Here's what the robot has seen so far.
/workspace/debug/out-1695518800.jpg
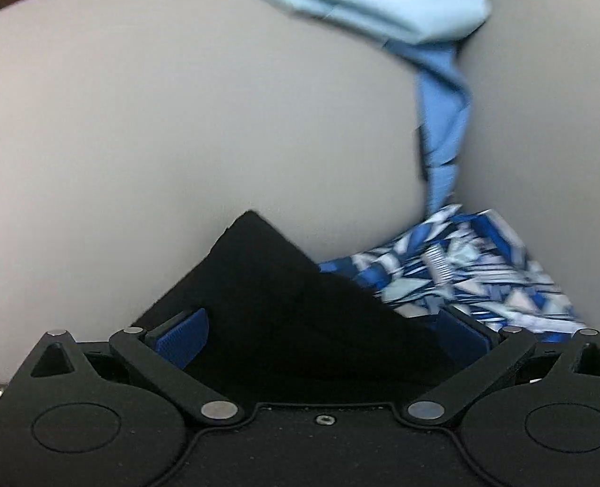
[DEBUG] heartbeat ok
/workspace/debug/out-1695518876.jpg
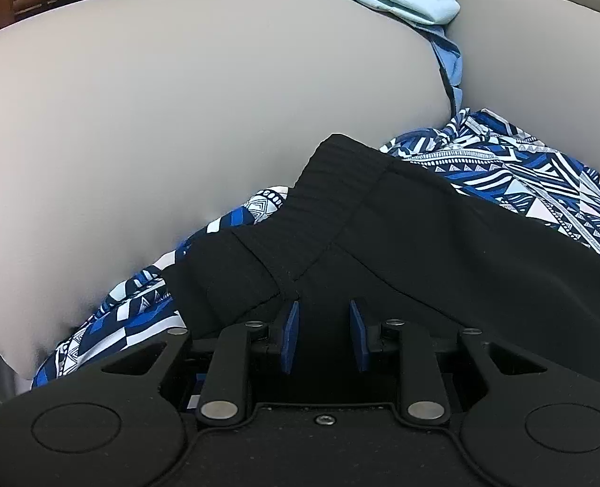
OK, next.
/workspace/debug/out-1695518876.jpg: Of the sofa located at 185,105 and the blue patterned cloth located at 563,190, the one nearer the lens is the sofa.
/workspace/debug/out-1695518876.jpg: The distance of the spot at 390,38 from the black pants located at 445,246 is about 29.6 cm.
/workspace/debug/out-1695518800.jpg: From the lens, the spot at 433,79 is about 23.5 cm away.
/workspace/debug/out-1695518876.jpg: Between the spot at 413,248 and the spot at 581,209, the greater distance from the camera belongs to the spot at 581,209.
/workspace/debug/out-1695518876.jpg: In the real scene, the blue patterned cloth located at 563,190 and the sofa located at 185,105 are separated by 34.9 cm, point to point.
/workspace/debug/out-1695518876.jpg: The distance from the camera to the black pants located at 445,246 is 17.4 cm.
